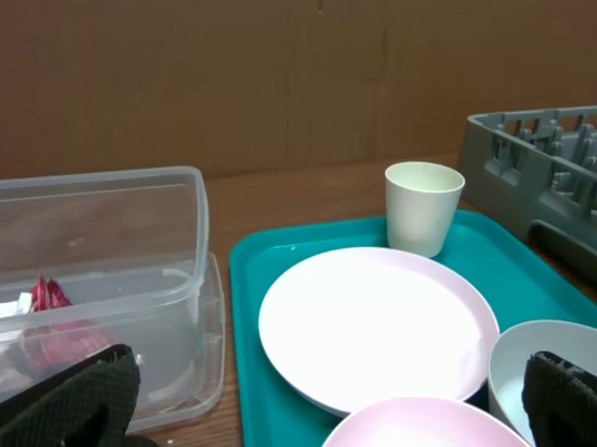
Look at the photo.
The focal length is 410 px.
Question: I want to know how far the point at <564, 88> is from the camera.
Answer: roughly 0.694 m

Question: distance camera the point at <569, 314>
Answer: roughly 0.338 m

Question: Find the distance between the point at <302, 410> and the camera.
Answer: roughly 0.273 m

Question: which is deeper the point at <382, 62> or the point at <56, 339>
Answer: the point at <382, 62>

Question: Can you tell me whether the point at <333, 266> or the point at <596, 118> is closer to the camera?
Answer: the point at <333, 266>

Question: how far is the point at <382, 62> from the point at <302, 410> in real life
Answer: roughly 0.502 m

